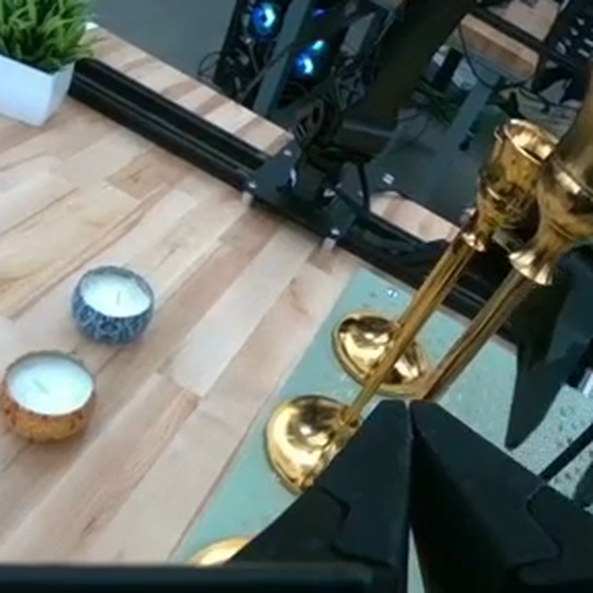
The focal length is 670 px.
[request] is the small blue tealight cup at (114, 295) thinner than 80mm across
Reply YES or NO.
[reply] YES
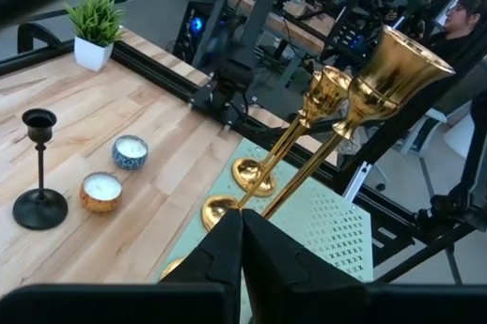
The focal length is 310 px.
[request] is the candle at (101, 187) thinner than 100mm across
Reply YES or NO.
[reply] YES
